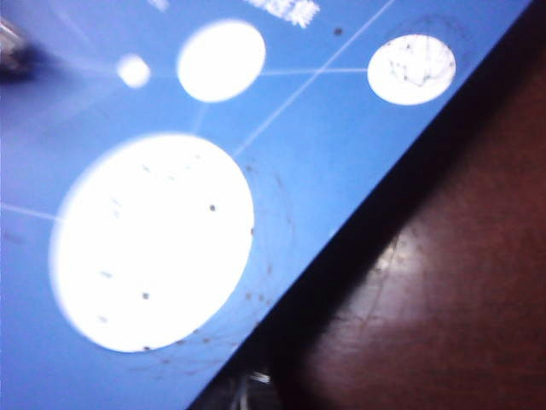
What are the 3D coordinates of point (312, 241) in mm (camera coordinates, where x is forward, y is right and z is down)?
(94, 8, 9)

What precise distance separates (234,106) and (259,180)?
2.6 centimetres

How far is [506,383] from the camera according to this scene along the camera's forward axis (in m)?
0.091

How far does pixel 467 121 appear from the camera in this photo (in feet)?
0.380

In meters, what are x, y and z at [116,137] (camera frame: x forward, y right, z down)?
(0.122, -0.050, -0.021)

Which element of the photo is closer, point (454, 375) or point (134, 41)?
point (454, 375)

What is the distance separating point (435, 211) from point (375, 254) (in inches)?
0.81

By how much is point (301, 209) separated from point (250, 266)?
0.019m

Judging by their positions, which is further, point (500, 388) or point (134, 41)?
point (134, 41)

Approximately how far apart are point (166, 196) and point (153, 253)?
1.6 cm

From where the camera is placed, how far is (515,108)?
11.2 cm

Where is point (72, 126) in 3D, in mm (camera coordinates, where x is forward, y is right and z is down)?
(128, -67, -25)

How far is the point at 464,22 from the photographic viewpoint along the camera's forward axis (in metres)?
0.102

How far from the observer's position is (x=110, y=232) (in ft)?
0.362

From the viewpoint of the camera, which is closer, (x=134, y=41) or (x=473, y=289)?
(x=473, y=289)

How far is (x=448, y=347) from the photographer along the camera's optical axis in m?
0.098

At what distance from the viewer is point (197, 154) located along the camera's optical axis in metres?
0.111

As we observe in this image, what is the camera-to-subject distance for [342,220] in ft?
0.307

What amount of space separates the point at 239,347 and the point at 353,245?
1.76 inches

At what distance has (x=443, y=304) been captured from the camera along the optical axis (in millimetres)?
102

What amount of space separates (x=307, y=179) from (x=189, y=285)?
0.040 metres
